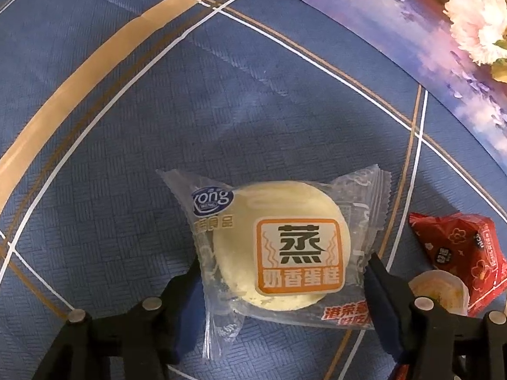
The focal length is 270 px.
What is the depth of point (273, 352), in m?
0.118
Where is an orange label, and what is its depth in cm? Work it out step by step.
Location: (299, 252)
Edges: (256, 257), (342, 254)
Size in pixels = √((342 − 256)² + (257 − 254)²) = 86 px
Actual size ≈ 3.1 cm
Depth = focal length × actual size / size in pixels = 270 × 3.1 / 86 = 9.7 cm
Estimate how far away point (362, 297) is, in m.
0.096
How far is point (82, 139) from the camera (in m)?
0.117
